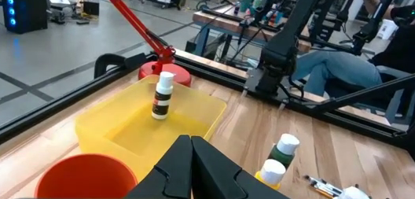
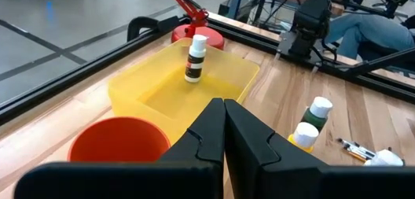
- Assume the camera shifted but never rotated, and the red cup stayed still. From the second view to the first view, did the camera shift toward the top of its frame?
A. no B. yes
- B
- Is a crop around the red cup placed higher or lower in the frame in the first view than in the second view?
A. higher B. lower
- B
